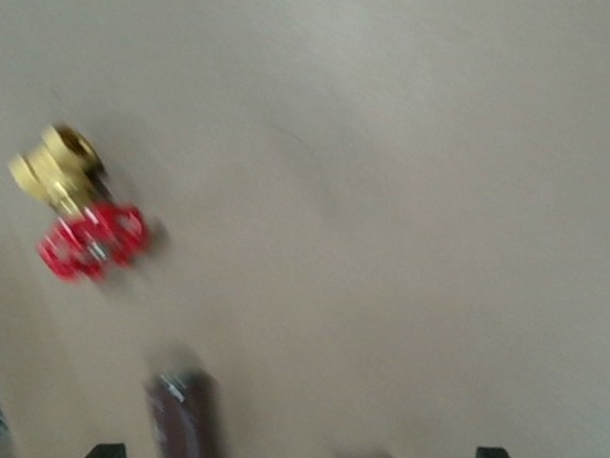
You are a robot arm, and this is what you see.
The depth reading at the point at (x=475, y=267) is 281 millimeters.
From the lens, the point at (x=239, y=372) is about 311 millimeters away.
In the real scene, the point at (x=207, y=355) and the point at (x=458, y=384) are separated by 131 millimeters, point to point.
